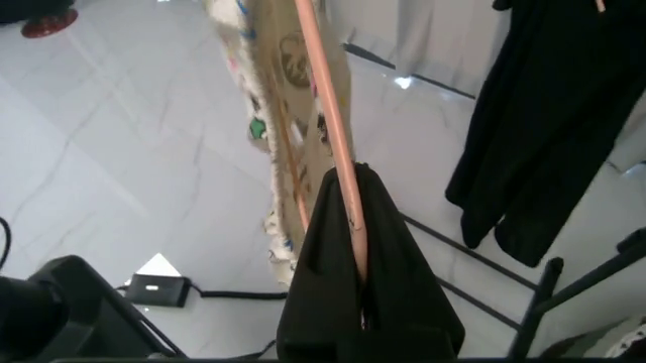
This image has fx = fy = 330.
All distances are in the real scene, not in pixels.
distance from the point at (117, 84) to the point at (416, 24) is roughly 1.69 metres
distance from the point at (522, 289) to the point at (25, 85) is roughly 2.85 metres
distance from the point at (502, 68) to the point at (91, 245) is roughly 1.51 metres
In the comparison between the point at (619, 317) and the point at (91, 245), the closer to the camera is the point at (619, 317).
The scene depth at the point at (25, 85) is 2.03 metres.
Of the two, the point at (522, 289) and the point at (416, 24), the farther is the point at (416, 24).
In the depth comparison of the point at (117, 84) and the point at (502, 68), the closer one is the point at (502, 68).
